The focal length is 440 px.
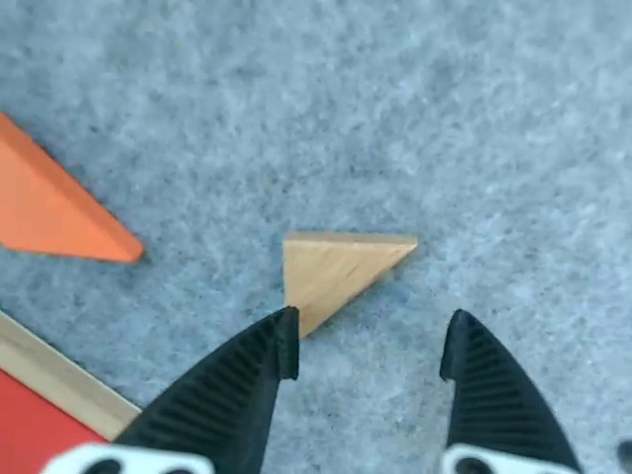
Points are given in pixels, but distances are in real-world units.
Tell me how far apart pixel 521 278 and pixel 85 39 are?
12.9cm

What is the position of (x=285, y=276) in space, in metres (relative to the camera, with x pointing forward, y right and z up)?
(0.120, -0.011, -0.010)

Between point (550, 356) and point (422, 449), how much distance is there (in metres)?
0.05

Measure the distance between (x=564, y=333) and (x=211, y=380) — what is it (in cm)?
10.3

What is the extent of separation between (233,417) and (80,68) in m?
0.09

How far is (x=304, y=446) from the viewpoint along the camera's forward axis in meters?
0.15

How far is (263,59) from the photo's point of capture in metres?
0.11

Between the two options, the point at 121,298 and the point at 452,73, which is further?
the point at 121,298

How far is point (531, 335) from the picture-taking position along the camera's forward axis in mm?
134

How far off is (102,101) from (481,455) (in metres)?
0.12

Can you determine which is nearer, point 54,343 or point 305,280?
point 305,280

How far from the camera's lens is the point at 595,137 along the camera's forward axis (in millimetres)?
110

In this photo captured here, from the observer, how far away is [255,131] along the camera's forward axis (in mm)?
114

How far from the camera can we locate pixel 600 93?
10.6cm

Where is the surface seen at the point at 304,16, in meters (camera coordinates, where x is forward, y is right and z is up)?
(0.103, -0.005, 0.051)

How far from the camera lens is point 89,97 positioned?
112 mm

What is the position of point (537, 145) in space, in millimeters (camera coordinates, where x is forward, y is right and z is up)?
(112, 53, 23)

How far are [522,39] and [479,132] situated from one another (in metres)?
0.02

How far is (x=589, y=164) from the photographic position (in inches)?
4.45

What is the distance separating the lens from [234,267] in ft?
0.42
